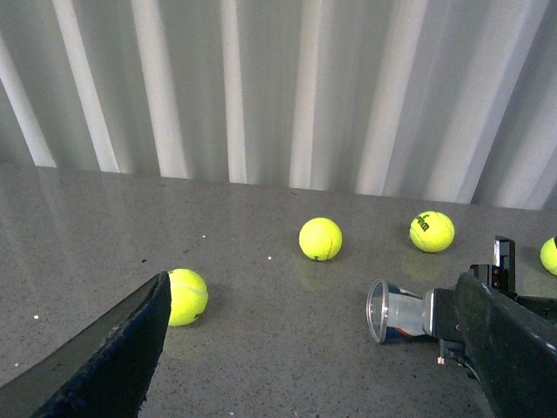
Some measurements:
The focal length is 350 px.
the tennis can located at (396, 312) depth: 0.39 m
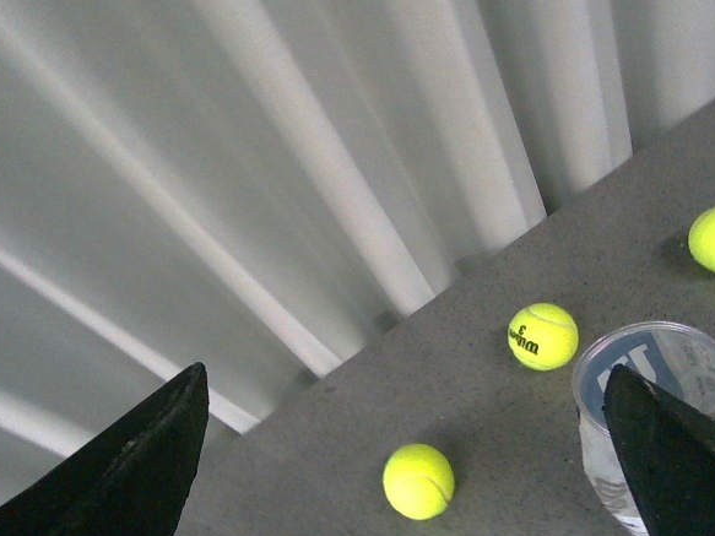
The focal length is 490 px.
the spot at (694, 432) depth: 0.08 m
